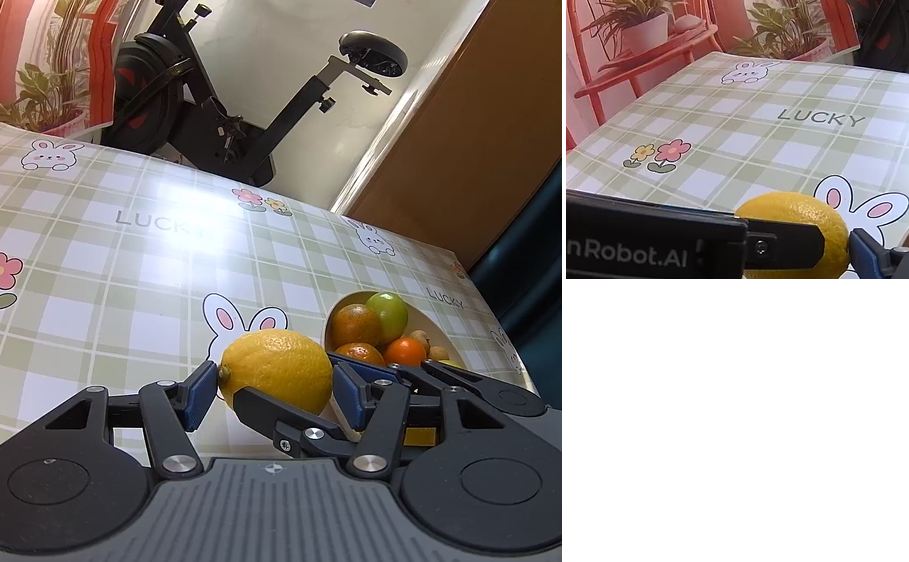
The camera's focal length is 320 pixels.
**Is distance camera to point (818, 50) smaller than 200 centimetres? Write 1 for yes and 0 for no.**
1

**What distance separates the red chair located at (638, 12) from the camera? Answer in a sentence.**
The red chair located at (638, 12) is at a depth of 78.6 centimetres.

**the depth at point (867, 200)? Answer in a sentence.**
Relative to the camera, point (867, 200) sits at a depth of 21.8 centimetres.

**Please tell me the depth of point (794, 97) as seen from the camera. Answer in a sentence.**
The z-distance from the camera to point (794, 97) is 37.2 centimetres.

